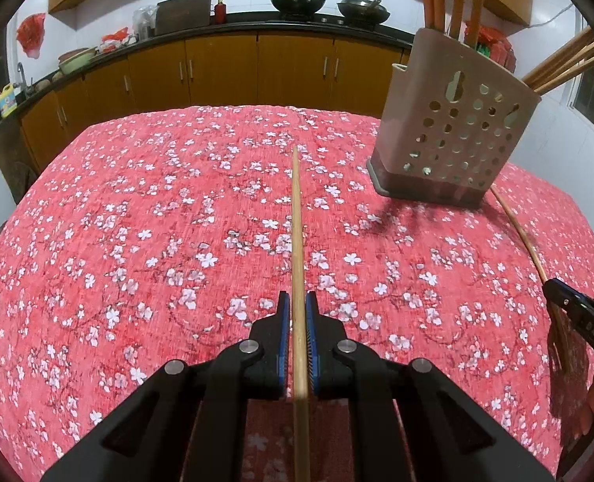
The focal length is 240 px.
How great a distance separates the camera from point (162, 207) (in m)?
0.168

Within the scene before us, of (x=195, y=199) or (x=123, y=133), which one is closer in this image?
(x=195, y=199)

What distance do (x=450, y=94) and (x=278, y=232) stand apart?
158mm

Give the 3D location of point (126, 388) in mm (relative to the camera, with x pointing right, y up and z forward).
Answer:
(-91, -79, 87)

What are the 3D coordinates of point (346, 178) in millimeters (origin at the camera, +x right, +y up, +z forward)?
(44, 55, 209)

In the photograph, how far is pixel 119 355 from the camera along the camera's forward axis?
0.097m

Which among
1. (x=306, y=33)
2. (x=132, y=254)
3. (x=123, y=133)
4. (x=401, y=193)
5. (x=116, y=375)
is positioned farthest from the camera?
(x=306, y=33)

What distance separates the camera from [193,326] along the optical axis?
0.117 m

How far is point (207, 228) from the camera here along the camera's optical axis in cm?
16.0

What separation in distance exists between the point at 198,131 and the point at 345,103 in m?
1.194

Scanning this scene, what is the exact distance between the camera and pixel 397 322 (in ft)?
0.418

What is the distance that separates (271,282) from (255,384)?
0.258 ft

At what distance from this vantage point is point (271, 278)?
0.140m

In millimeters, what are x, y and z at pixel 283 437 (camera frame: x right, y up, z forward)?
(-6, -92, 85)

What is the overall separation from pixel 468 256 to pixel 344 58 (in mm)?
1252

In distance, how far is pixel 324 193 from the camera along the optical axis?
0.631ft

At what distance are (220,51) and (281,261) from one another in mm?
1284

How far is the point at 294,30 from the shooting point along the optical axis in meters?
0.848

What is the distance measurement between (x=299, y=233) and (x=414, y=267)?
8.3cm

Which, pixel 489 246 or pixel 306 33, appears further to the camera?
pixel 306 33

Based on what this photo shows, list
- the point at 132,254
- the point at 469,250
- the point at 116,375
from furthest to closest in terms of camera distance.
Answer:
the point at 469,250 > the point at 132,254 > the point at 116,375

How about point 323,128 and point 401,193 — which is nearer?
point 401,193

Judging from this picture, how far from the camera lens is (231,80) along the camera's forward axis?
3.414ft
